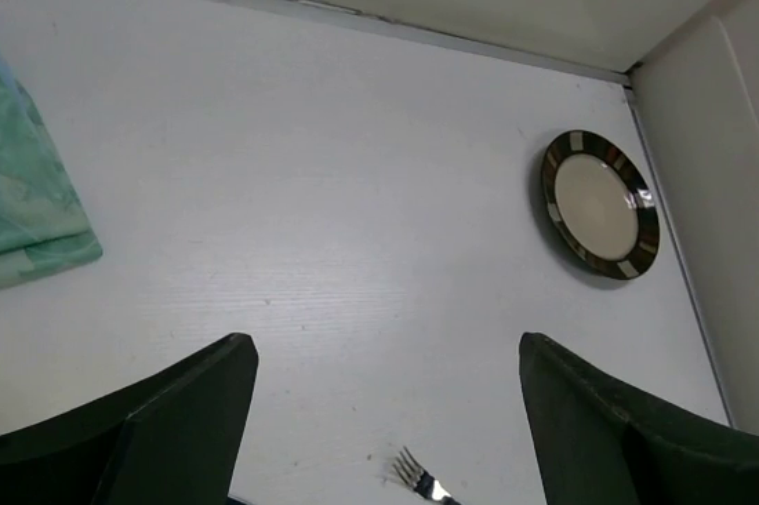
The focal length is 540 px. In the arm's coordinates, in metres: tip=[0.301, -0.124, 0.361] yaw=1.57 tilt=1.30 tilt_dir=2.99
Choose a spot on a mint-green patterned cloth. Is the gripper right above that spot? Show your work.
Mint-green patterned cloth: pixel (25, 231)
Where the gripper would land: (196, 443)
Offset right in the image ≈ -0.147 m
Offset up in the image ≈ 0.150 m
Image right, in the arm's axes = (cos(yaw), sin(yaw)) = (cos(1.57), sin(1.57)) = (0.001, 1.000)
Image up, in the arm's axes = (-sin(yaw), cos(yaw)) = (-1.000, 0.001)
Move = offset right * image right + offset up * image up = -0.147 * (0.001, 1.000) + 0.150 * (-1.000, 0.001) = (-0.150, -0.147) m
Goal = tip + move = (0.301, -0.124) + (-0.150, -0.147) = (0.151, -0.271) m
Distance to move = sqrt((-0.150)^2 + (-0.147)^2) = 0.210 m
Lined up (within 0.02 m)? 0.210 >= 0.02, so no
